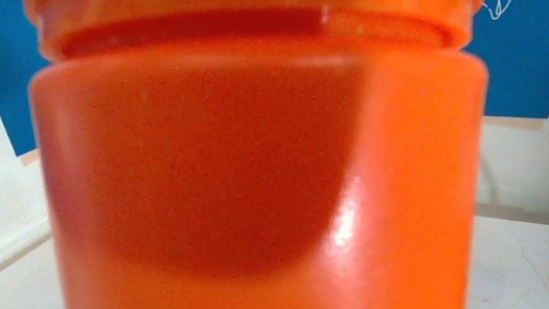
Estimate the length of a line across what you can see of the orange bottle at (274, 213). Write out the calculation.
Real span ~ 5.4 cm
Endpoints: (50, 213), (472, 213)
Span in the image = 472 - 50 = 422 px
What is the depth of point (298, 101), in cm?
4.2
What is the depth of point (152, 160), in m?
0.044
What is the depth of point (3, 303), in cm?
49.7
